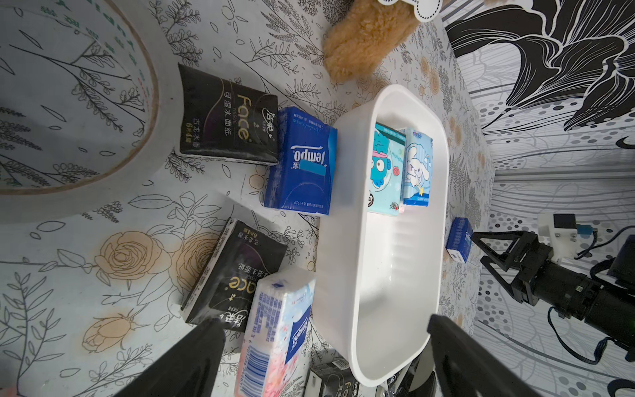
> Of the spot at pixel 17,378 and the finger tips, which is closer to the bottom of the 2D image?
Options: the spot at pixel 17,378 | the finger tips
the spot at pixel 17,378
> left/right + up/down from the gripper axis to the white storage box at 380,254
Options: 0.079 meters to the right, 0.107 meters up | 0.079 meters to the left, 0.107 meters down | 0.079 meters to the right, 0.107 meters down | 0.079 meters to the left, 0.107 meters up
0.079 meters to the right, 0.107 meters down
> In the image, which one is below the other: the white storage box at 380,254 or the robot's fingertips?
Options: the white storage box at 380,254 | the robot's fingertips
the robot's fingertips
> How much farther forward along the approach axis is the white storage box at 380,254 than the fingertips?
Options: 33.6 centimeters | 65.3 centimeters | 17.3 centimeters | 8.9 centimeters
17.3 centimeters
